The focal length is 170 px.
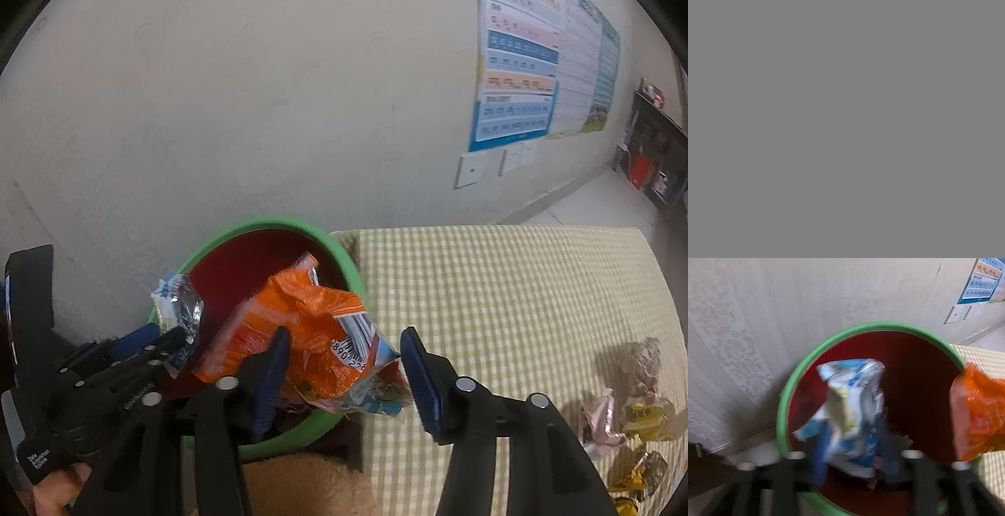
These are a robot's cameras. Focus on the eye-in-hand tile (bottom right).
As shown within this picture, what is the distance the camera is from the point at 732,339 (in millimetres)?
233

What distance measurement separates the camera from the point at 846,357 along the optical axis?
0.789 ft

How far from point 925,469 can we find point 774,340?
1.005 ft

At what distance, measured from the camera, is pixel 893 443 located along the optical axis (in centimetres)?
8.9

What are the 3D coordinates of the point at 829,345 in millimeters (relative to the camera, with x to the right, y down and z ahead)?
(-22, -54, 212)

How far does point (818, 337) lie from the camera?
1.099 ft

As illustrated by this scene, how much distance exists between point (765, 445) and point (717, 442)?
208 millimetres

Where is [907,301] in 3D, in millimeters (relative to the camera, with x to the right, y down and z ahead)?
(149, -212, 357)

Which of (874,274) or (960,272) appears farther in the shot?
(960,272)

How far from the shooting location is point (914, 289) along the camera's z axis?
13.02 inches

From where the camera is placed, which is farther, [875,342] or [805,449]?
[875,342]

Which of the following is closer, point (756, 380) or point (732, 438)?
point (756, 380)

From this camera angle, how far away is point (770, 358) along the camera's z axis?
315 mm

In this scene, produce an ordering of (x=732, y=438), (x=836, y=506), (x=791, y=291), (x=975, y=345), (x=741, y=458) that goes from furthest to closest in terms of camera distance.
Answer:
(x=975, y=345)
(x=741, y=458)
(x=732, y=438)
(x=791, y=291)
(x=836, y=506)

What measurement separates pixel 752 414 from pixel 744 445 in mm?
222

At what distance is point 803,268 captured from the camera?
0.199 metres

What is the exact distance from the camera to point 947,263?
28.1 centimetres

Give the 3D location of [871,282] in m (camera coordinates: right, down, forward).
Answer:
(0.045, -0.198, 0.273)

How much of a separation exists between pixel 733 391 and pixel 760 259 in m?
0.289

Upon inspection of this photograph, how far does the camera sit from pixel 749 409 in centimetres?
40.9

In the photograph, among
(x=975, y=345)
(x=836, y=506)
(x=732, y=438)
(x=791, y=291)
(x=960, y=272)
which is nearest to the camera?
(x=836, y=506)

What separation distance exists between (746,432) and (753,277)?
494 mm

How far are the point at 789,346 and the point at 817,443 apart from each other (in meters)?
0.271
